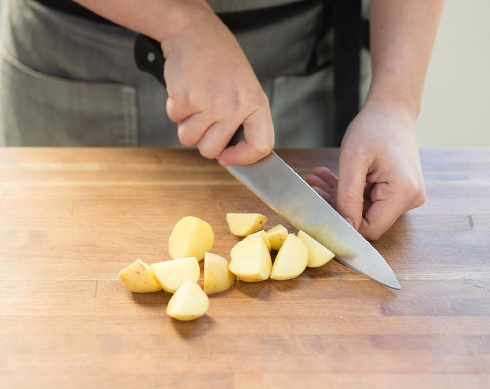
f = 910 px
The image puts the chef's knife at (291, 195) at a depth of 801mm.
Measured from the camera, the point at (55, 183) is 885mm away.
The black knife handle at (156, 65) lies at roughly 848mm from the camera.
